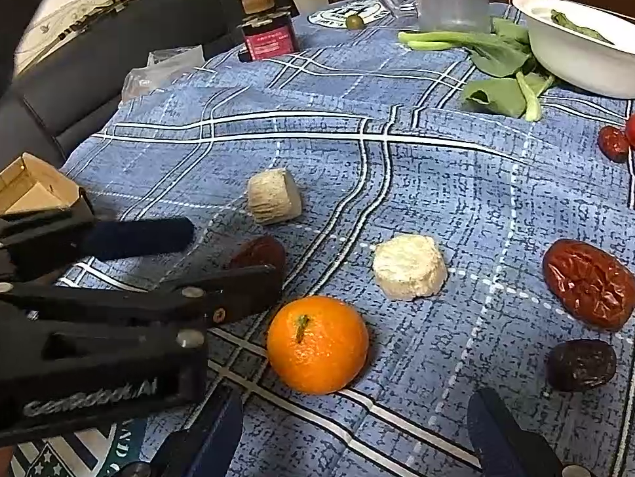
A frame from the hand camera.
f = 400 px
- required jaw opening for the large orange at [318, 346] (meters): 0.036
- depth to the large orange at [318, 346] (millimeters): 129
